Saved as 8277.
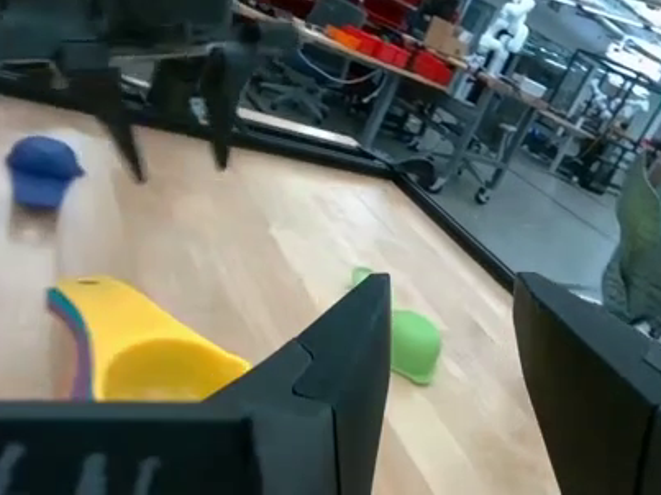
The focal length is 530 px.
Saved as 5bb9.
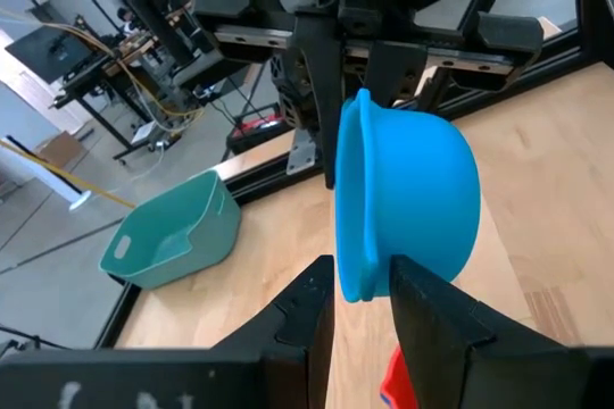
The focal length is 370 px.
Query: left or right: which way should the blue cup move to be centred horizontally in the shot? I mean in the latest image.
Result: Left
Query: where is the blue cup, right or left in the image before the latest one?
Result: Left
